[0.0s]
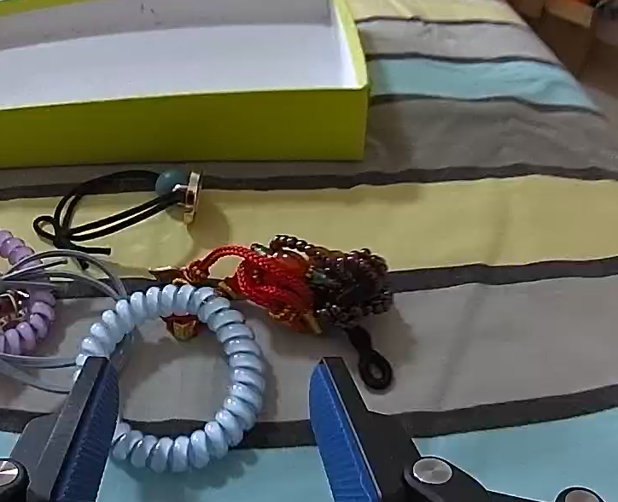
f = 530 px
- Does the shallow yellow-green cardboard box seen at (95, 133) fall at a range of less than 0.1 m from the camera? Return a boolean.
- False
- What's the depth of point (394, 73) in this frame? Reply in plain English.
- Point (394, 73) sits about 0.261 m away.
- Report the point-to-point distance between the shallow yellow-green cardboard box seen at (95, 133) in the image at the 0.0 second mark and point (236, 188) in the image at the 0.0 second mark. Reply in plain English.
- My estimate is 0.061 m.
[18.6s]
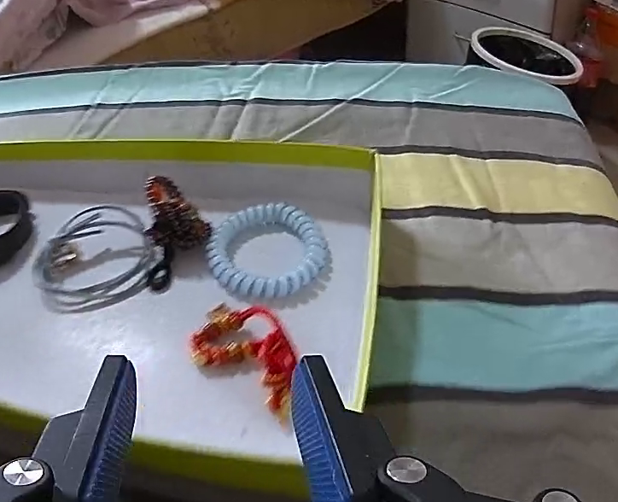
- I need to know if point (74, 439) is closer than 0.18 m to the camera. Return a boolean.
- True
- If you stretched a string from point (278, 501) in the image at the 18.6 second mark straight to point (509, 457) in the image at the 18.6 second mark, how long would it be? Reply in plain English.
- Straight line: 0.081 m.
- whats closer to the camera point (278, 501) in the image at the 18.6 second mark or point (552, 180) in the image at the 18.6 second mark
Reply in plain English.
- Point (278, 501) in the image at the 18.6 second mark, I think.
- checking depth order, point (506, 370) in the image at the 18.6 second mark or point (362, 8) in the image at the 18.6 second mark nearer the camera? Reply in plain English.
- Point (506, 370) in the image at the 18.6 second mark is nearer the lens.
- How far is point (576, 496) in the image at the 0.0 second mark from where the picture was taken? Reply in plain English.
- Around 0.074 m.
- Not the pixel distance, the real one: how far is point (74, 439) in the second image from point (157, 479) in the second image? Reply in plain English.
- approx 0.093 m
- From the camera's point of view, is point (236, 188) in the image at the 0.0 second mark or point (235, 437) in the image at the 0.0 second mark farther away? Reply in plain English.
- The more distant is point (236, 188) in the image at the 0.0 second mark.
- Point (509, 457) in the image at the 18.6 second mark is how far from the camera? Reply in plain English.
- Estimated at 0.165 m.
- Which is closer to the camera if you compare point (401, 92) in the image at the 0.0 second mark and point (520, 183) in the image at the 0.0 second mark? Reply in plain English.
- That's point (520, 183) in the image at the 0.0 second mark.
